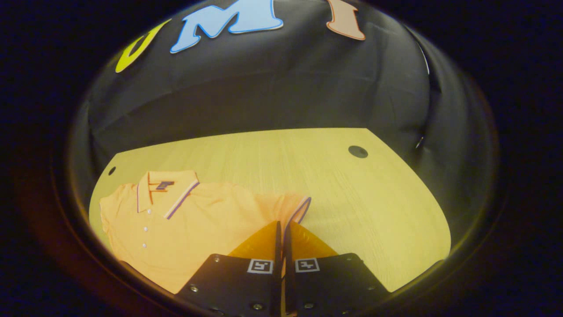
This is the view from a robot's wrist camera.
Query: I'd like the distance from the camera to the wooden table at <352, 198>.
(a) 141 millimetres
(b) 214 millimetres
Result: (b)
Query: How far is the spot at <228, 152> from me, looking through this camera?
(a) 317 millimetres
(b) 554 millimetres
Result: (a)
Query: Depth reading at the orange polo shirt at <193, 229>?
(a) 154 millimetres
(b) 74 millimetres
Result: (a)
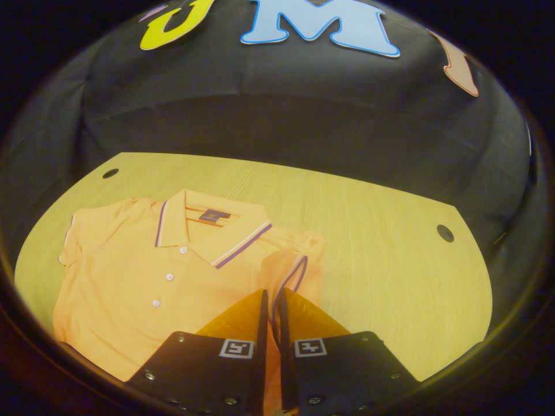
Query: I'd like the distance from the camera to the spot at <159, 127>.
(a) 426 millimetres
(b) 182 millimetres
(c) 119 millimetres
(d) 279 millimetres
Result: (a)
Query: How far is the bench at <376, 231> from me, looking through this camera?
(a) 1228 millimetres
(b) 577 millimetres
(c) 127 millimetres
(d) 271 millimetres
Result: (d)
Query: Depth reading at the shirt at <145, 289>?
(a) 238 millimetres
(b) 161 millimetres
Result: (b)
